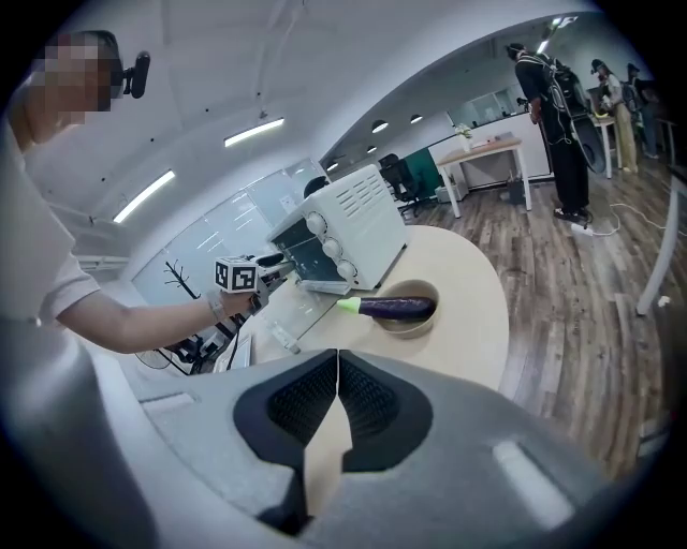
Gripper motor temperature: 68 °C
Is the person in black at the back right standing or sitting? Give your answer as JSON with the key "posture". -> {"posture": "standing"}
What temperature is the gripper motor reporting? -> 68 °C
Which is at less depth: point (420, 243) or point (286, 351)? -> point (286, 351)
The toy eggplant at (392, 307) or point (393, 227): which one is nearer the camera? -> the toy eggplant at (392, 307)
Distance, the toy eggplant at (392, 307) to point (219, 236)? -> 3.96 meters
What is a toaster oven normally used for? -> It is normally used for baking, toasting or reheating food.
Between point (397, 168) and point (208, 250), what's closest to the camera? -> point (397, 168)
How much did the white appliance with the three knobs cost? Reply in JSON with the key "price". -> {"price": "can't tell from the photo"}
